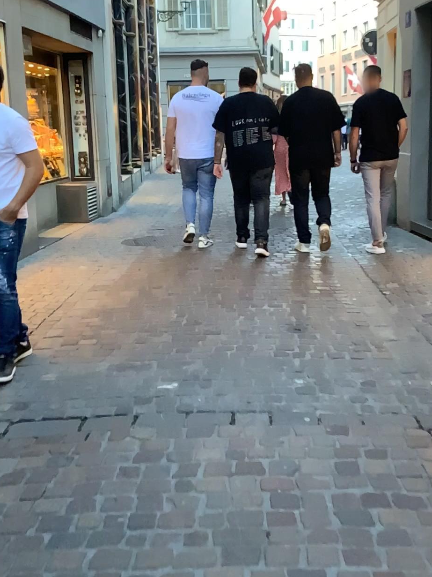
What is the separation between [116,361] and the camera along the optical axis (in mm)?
4149

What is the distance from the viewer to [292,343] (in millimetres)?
4439

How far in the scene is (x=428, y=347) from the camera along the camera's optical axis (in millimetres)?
4334

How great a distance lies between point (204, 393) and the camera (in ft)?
12.0

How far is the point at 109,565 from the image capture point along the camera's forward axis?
233 cm

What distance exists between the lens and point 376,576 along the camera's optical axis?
2.13 m

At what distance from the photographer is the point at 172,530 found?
2.38m

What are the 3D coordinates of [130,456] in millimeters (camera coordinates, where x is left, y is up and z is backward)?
(320, -632, -2881)

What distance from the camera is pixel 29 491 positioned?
2.76 metres

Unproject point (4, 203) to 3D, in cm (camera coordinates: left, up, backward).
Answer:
(110, 44, -394)

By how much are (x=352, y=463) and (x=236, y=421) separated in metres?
0.65

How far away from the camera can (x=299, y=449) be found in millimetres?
2939

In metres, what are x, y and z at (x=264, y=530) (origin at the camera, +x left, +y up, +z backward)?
(-0.16, -0.78, -2.45)
